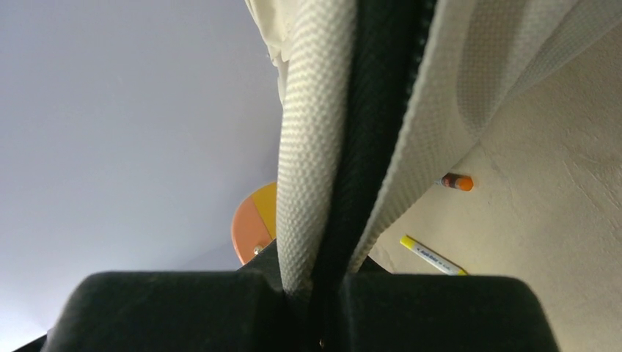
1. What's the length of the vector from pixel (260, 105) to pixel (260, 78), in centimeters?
Straight line: 6.7 centimeters.
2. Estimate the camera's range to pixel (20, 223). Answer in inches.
About 25.9 inches from the camera.
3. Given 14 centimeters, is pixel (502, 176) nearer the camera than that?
No.
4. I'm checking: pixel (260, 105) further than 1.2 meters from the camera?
No.
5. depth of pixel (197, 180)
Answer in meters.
Depth: 0.799 meters.
